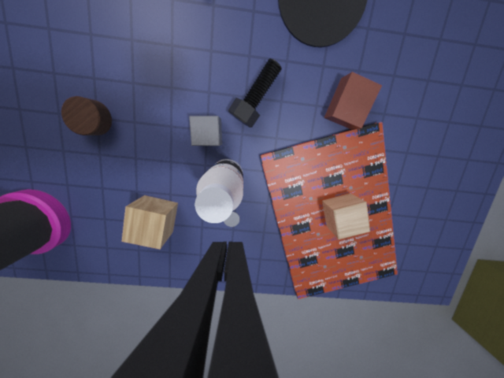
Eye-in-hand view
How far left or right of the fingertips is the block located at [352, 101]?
right: 13.6 centimeters
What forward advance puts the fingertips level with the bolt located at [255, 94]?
15.6 centimeters
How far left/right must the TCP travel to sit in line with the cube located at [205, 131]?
left: 3.6 centimeters
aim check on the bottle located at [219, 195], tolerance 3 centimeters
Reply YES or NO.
YES
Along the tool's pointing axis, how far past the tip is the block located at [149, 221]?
12.8 centimeters
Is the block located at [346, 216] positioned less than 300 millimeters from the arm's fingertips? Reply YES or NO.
YES
